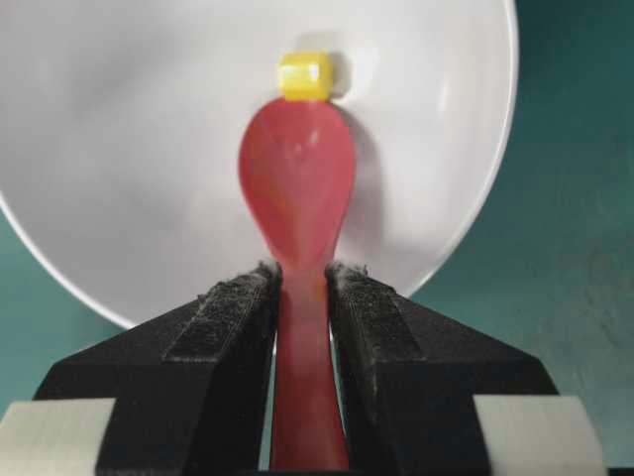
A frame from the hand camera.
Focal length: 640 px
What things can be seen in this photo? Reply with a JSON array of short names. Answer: ["white bowl", "red spoon", "small yellow block", "black gripper fingers", "green surface"]
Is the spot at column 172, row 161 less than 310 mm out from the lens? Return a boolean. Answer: True
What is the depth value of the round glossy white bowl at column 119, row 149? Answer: Approximately 216 mm.
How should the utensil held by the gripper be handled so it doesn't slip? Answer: Grip its handle firmly and keep it steady.
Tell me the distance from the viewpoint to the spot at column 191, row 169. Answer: Approximately 227 mm.
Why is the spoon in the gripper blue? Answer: It isn't blue; the spoon is red.
